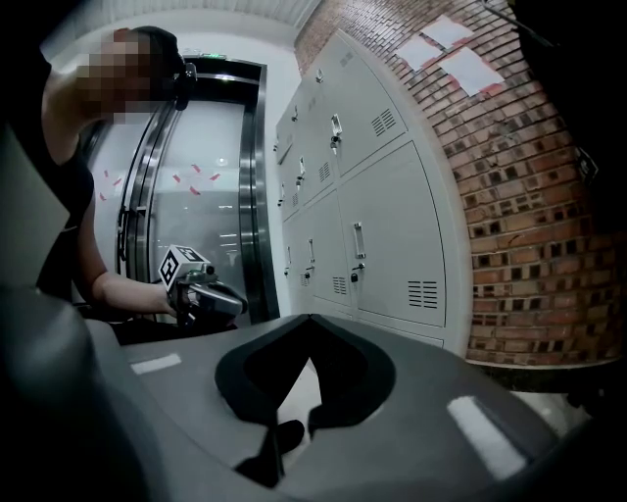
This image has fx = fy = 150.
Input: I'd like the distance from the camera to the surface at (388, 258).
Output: About 36.1 cm.
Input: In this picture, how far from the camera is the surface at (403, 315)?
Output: The camera is 32.4 cm from the surface at (403, 315).
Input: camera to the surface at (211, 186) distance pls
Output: 97.0 cm or so.
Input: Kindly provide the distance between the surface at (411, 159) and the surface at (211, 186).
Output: About 126.8 cm.
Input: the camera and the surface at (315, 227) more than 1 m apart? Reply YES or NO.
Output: NO
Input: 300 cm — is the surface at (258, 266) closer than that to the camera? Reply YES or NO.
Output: YES
